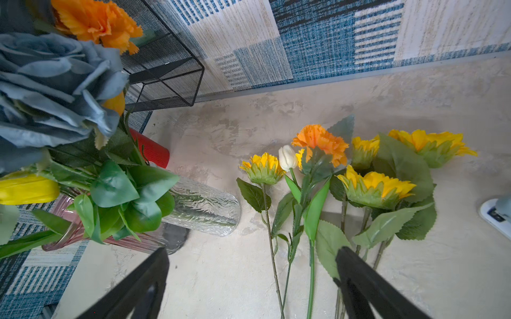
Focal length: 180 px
Which way, and how far, should the hand shift sideways to be centered on the yellow tulip seen at 43,186?
Options: right: 8.5in | left: 8.5in
left: 8.5in
Compare the orange carnation seen at 313,137 and the white tulip seen at 288,160: which is nearer the fingertips?
Options: the white tulip | the orange carnation
the orange carnation
